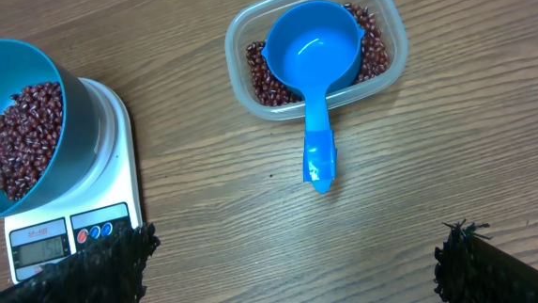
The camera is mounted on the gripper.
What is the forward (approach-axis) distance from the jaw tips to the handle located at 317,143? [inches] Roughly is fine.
6 in from the fingertips.
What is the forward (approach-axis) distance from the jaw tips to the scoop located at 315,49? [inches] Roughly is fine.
10 in from the fingertips.
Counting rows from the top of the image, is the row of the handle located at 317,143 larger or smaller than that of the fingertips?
The row number is smaller for the handle located at 317,143.
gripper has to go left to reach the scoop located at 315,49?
no
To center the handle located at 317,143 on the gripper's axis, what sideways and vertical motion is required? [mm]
Shift 15 mm right and 39 mm down.
